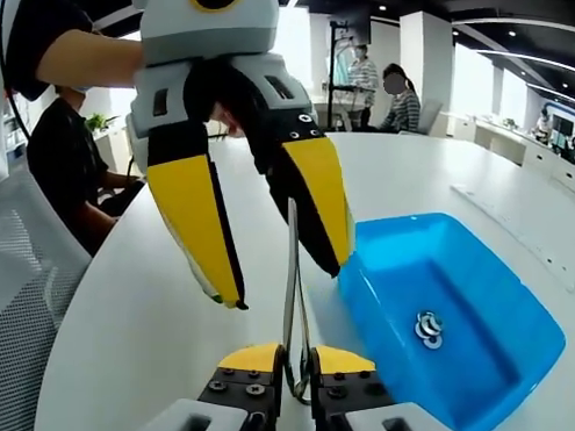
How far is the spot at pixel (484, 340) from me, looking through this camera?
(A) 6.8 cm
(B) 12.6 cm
(B)
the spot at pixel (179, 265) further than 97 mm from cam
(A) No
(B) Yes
(B)
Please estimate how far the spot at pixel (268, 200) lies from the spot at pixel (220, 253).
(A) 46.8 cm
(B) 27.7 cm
(B)
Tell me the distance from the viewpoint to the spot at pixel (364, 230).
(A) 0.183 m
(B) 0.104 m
(A)
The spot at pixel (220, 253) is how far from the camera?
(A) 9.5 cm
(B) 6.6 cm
(B)
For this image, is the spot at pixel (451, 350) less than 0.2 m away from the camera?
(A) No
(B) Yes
(B)
